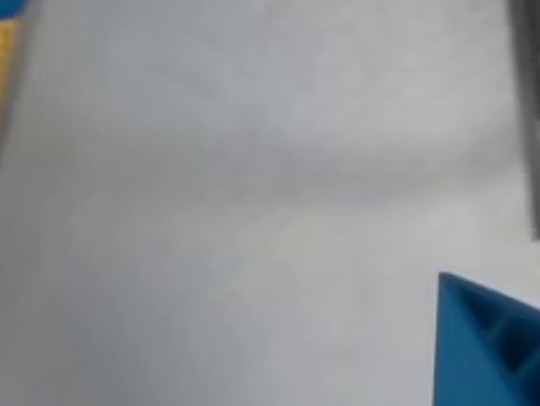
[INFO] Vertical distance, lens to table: 317 millimeters.
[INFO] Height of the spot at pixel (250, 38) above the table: 0 millimeters.
